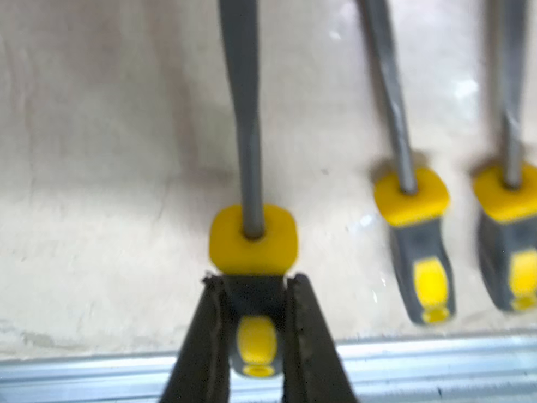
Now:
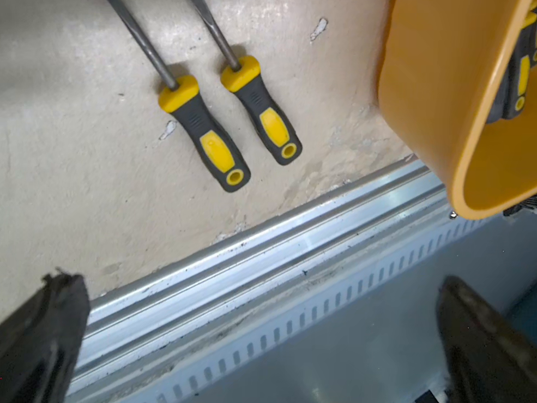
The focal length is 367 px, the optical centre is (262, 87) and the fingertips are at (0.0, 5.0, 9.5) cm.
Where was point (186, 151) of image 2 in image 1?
[373, 250]
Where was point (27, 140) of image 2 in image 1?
[188, 196]
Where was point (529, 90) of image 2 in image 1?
out of view
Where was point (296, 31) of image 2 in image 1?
out of view
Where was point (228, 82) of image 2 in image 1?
[490, 200]
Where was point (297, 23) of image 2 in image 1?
out of view
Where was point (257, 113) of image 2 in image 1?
[509, 250]
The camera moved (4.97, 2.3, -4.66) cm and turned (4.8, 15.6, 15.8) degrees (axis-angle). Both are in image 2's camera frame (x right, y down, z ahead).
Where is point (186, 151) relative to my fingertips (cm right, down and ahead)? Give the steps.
Match in image 1: (373, 250)
Lens distortion: small
Without the rotation = (373, 250) rotated by (-4.8, -15.6, -15.8) degrees = (316, 254)
Shift in x = 316 - 186 = 130 px
Pixels from centre = 316 - 262 = 54 px
Depth = (focal length * move right - pixels from centre * move ahead) / shift = (367 * 4.97 - 54 * (-4.66)) / 130 = (1823.99 - (-251.64)) / 130 = 2075.63 / 130 = 16.0 cm
Right of the camera: about -3.3 cm
Down from the camera: about 2.6 cm
Offset = (right, down, depth) - fingertips = (-3.3, 2.6, 16.0) - (0.0, 5.0, 9.5) = (-3.3, -2.4, 6.5) cm
Between the fingers? no
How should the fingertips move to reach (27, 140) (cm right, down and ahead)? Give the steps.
Match in image 1: (188, 196)
Lens distortion: small
Without the rotation = (188, 196) rotated by (-4.8, -15.6, -15.8) degrees = (115, 275)
Shift in y = 275 - 140 = 135 px
Pixels from centre = 275 - 87 = 188 px
Depth = (focal length * move down - pixels from centre * move ahead) / shift = (367 * 2.3 - 188 * (-4.66)) / 135 = (844.1 - (-876.08)) / 135 = 1720.18 / 135 = 12.7 cm
Right of the camera = (x - centre x) * depth / focal length = (27 - 262) * 12.7 / 367 = -8.1 cm
Down from the camera = (y - centre y) * depth / focal length = (140 - 87) * 12.7 / 367 = 1.8 cm
Offset = (right, down, depth) - fingertips = (-8.1, 1.8, 12.7) - (0.0, 5.0, 9.5) = (-8.1, -3.2, 3.2) cm
Between the fingers? no
